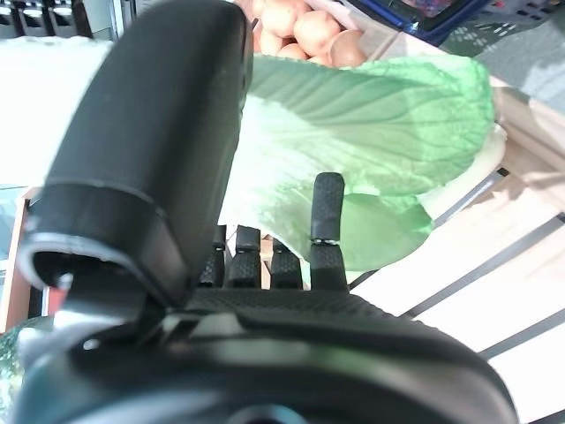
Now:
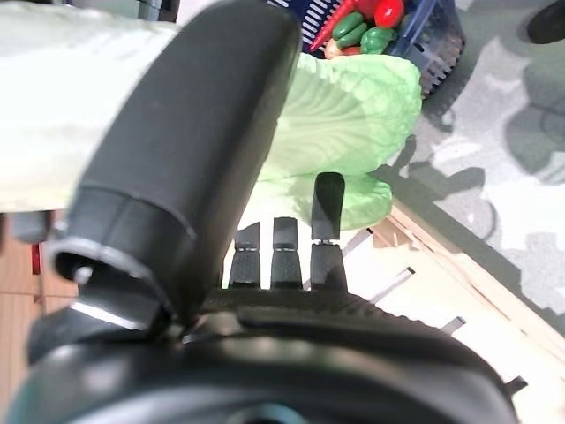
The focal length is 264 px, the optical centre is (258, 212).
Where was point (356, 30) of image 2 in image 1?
out of view
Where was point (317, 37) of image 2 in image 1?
out of view
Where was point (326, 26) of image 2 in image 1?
out of view
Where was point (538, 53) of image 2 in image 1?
out of view
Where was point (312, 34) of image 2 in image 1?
out of view
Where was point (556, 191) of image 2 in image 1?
out of view
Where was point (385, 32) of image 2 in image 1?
out of view
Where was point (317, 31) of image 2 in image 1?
out of view
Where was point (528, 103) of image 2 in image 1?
out of view
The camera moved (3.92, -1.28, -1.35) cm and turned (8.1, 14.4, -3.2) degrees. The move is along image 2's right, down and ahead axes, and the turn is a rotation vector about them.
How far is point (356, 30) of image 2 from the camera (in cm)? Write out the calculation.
Same point in image 1: out of view, so can't triangulate
Depth ≈ 65.9 cm
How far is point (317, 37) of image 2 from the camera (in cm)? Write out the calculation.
Same point in image 1: out of view, so can't triangulate
Depth ≈ 72.1 cm
